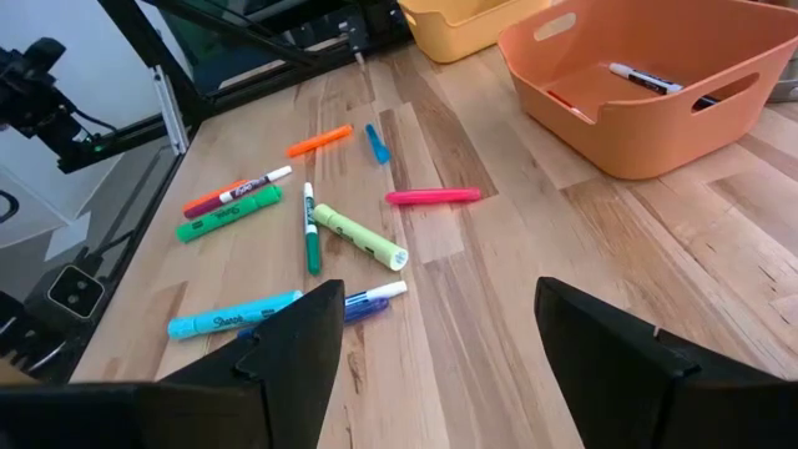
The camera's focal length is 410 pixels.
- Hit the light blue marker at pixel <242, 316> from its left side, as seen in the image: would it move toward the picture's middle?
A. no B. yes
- B.
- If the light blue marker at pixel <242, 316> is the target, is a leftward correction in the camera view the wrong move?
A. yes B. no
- B.
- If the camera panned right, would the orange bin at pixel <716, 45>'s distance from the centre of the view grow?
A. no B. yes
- A.
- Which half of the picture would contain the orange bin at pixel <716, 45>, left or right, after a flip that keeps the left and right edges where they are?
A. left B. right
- B.
